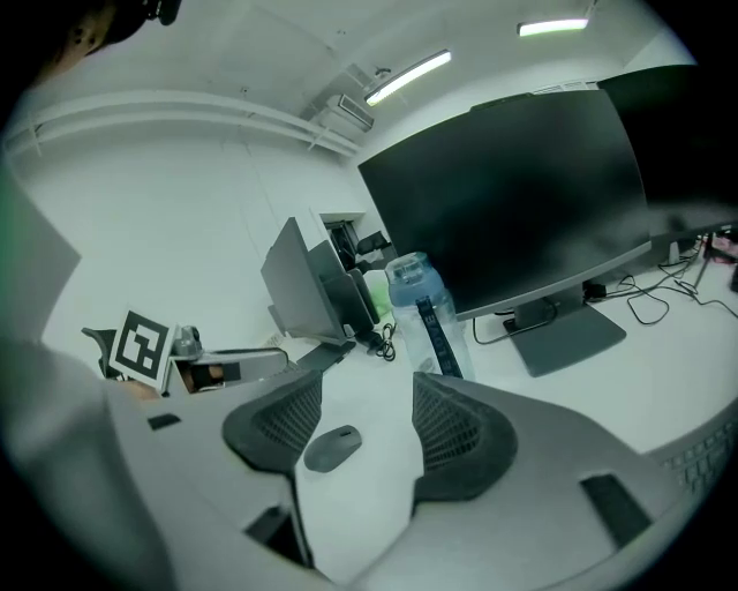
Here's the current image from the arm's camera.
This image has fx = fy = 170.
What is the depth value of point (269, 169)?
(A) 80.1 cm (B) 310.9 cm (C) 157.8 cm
(C)
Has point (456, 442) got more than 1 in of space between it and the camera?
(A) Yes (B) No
(A)
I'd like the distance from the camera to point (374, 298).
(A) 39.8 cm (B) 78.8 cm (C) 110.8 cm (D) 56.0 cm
(B)
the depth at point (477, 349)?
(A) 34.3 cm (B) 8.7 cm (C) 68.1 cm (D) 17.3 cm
(A)
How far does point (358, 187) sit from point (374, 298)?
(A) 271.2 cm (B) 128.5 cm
(A)
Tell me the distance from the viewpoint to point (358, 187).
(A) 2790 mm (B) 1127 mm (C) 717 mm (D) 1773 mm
(A)
